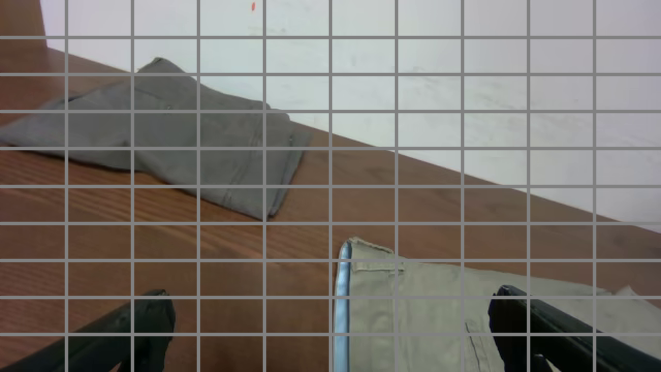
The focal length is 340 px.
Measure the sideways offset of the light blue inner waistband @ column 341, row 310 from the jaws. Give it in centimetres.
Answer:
right by 0.7cm
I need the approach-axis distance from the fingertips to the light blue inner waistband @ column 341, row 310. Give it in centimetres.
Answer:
14.2cm
